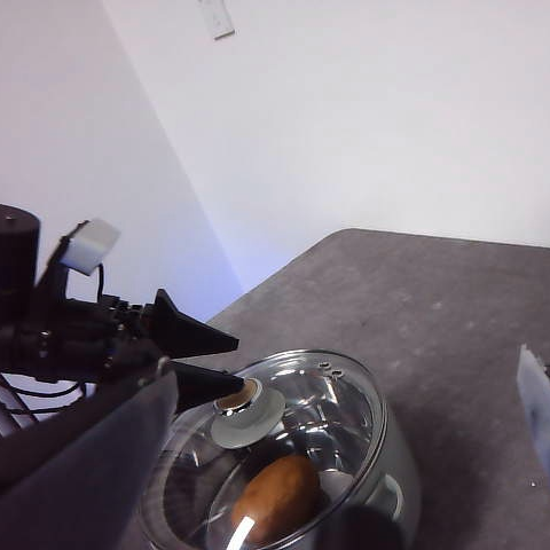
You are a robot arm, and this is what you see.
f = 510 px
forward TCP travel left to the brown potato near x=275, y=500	24.1 cm
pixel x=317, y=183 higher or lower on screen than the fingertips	higher
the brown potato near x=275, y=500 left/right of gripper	left
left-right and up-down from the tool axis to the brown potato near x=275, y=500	6.6 cm left; 28.3 cm down
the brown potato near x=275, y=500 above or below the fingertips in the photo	below
